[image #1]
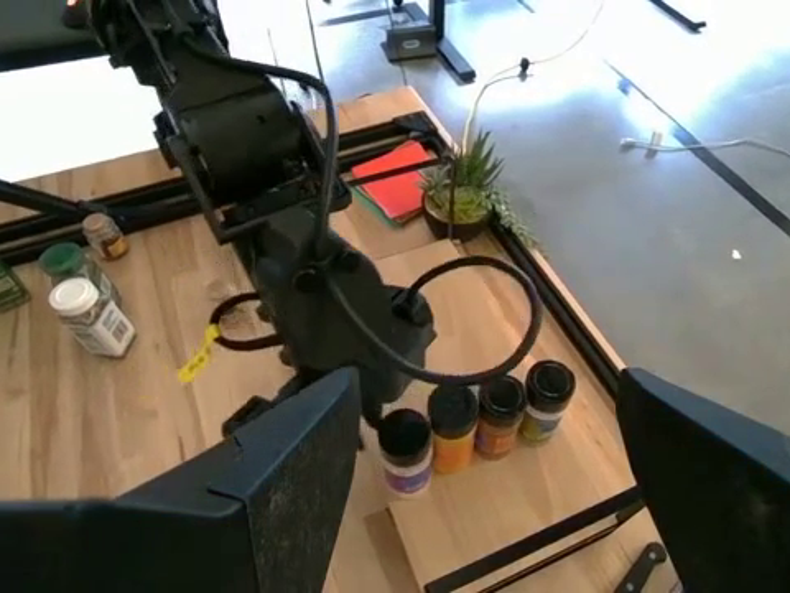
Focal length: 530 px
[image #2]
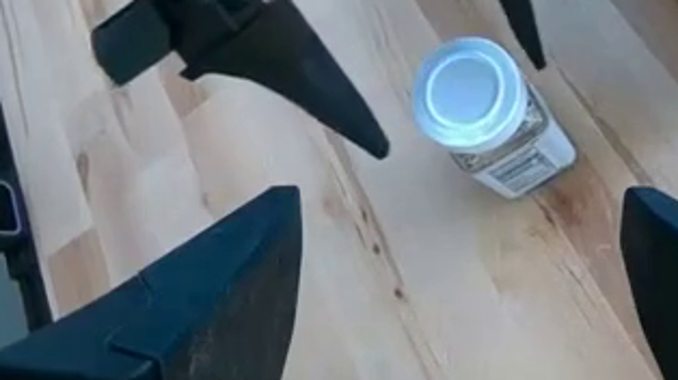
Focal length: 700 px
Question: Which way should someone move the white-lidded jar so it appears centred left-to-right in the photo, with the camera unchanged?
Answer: left

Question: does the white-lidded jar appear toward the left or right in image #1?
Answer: left

